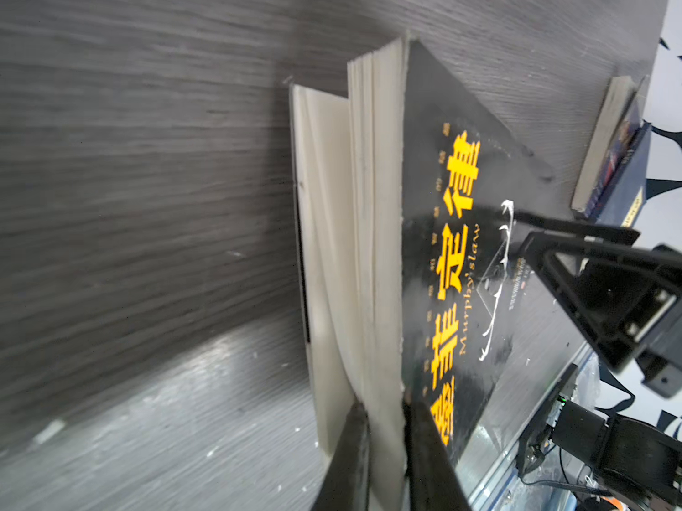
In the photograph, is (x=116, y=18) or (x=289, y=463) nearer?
(x=116, y=18)

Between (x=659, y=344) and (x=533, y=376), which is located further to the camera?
(x=533, y=376)

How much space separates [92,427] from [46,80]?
0.276 feet

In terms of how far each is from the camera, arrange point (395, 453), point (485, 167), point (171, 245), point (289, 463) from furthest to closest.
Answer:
point (289, 463) > point (485, 167) > point (171, 245) > point (395, 453)

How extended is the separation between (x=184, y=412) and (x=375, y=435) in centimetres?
7.0

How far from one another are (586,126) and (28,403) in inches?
16.29

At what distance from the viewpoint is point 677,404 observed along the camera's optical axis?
20.16 inches

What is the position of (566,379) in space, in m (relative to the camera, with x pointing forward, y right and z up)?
(0.440, 0.360, -0.186)

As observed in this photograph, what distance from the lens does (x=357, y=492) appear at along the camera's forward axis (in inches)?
2.37

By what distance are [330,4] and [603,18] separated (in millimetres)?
312

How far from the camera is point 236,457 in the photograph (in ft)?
0.425

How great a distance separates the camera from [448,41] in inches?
5.43

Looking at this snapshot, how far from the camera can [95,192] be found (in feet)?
0.281

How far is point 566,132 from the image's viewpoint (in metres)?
0.250

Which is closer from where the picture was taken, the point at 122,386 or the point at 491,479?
the point at 122,386

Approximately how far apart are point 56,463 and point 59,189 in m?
0.069

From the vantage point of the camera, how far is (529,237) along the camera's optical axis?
17.5 cm

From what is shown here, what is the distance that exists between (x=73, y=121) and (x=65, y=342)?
0.051m

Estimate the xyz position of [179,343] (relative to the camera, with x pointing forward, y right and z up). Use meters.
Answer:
(0.106, -0.049, -0.026)

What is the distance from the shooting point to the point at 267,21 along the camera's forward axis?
9.6cm

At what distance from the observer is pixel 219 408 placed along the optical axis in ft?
0.393

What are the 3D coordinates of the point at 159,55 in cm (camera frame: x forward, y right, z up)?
(8.5, -4.5, 4.8)

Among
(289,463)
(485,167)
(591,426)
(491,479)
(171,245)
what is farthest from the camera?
(591,426)
